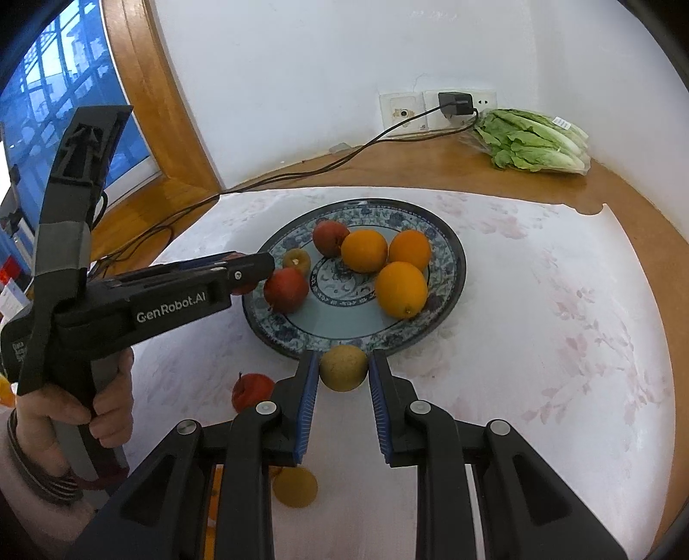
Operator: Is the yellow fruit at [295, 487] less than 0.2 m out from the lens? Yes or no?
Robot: Yes
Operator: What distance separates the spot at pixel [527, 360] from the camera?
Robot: Approximately 13.4 cm
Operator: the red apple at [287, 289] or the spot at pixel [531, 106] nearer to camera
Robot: The red apple at [287, 289]
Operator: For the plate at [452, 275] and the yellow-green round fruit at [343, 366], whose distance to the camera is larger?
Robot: The plate
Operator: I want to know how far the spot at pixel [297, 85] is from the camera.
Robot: Approximately 35.3 cm
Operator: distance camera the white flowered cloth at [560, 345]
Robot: Approximately 13.1 cm
